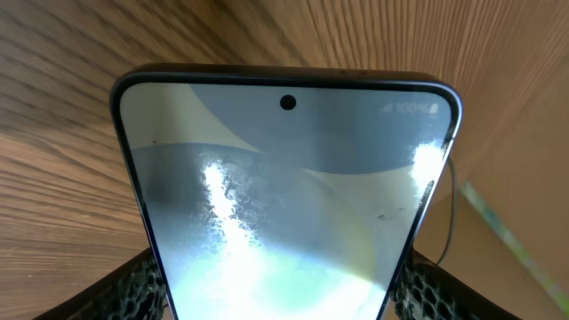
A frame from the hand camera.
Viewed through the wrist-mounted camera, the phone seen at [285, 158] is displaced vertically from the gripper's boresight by 42 mm up.
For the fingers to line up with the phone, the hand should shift 1 mm right.
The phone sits 70 mm from the camera.
